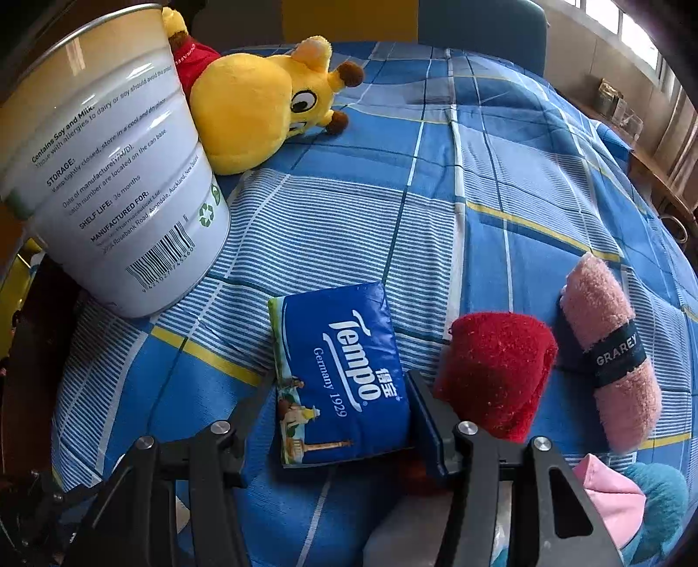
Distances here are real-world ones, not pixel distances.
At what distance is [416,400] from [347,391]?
0.026 metres

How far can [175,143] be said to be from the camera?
0.094 metres

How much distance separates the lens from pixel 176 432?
10.6 cm

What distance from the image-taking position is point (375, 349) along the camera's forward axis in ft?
0.320

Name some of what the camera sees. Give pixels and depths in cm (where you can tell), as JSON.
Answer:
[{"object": "teal plush", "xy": [663, 493]}, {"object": "pink rolled towel", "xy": [610, 349]}, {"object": "red rolled towel", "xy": [497, 370], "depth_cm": 7.9}, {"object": "white protein powder tin", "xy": [109, 174]}, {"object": "yellow plush toy", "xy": [253, 109], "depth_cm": 13.5}, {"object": "blue Tempo tissue pack", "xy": [336, 349], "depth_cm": 9.8}]

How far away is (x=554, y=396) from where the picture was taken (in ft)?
0.348

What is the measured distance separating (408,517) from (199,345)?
0.133 metres

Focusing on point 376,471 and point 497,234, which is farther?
point 497,234

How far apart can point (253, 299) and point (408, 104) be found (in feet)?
1.108

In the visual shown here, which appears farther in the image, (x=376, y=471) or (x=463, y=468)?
(x=376, y=471)

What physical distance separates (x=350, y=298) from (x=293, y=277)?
0.051 meters

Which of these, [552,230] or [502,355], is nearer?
[502,355]

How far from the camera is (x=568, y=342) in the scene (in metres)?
0.119

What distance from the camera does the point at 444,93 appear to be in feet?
0.893

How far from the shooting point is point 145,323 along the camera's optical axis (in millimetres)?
137

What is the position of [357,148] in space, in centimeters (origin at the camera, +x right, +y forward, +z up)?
(1.2, 20.7, 13.6)

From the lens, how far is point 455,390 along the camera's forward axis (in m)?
0.091

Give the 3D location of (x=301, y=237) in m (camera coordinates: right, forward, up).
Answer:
(-0.026, 0.160, 0.041)
